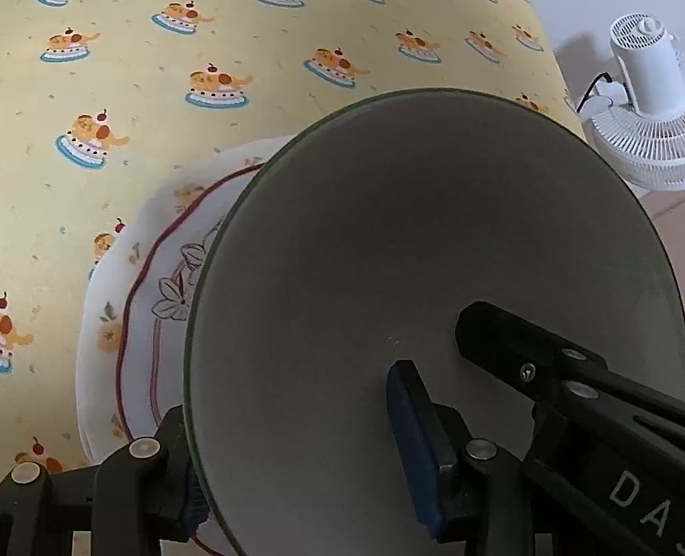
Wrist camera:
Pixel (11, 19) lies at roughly 0.188 m from the camera.
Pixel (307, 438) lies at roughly 0.098 m from the camera.
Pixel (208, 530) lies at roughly 0.118 m from the camera.
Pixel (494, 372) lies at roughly 0.112 m from the camera.
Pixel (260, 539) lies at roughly 0.065 m from the camera.
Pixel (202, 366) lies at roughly 0.069 m from the camera.
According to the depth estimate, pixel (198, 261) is 0.146 m from the camera.
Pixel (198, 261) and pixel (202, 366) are 0.085 m apart.
